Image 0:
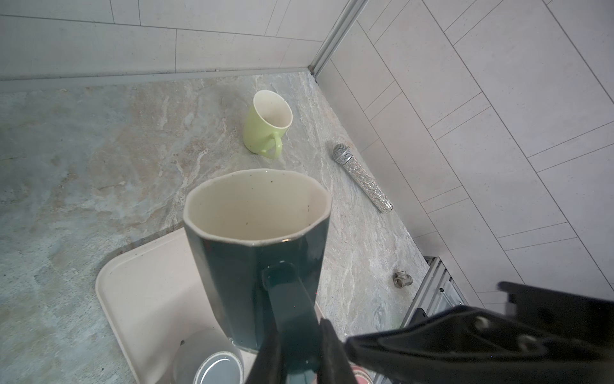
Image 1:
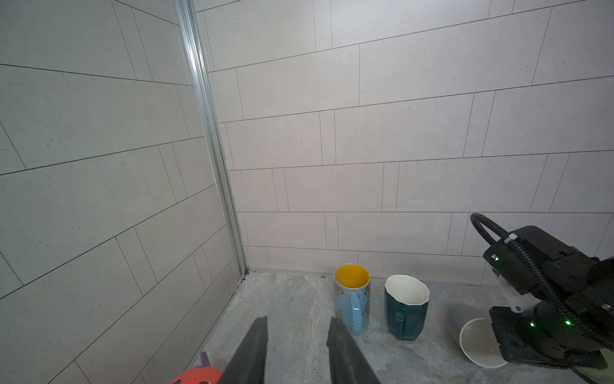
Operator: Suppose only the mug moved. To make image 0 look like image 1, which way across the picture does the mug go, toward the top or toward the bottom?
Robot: toward the bottom
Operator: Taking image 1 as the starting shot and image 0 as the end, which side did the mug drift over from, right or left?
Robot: right
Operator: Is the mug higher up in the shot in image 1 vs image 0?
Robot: no
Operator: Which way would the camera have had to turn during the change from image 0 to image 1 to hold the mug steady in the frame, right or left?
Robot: right
